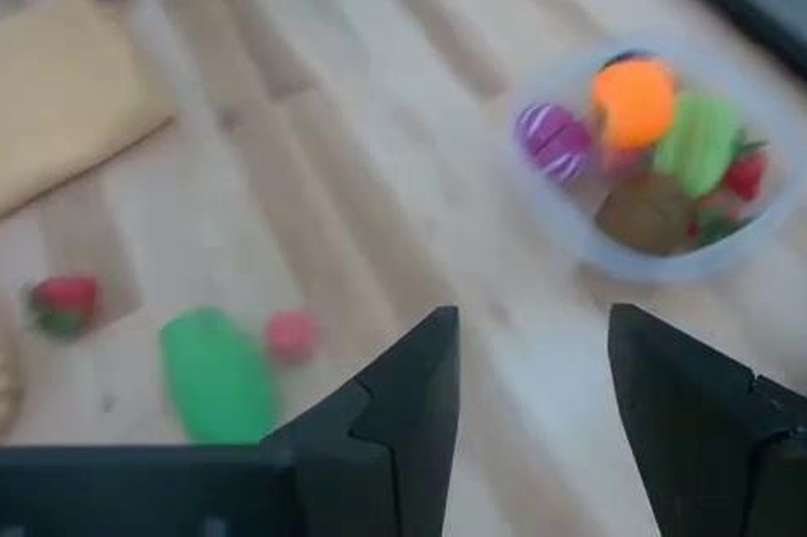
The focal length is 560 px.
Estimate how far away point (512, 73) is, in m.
0.444
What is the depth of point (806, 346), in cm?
33.6
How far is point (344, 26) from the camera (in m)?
0.471
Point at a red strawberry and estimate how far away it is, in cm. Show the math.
Position in the image: (63, 296)
Edges: (63, 277), (63, 337)
Apparent size = 337 - 277 = 60 px
Physical size ≈ 3.6 cm
Depth = focal length * physical size / apparent size = 560 * 3.6 / 60 = 33.6 cm
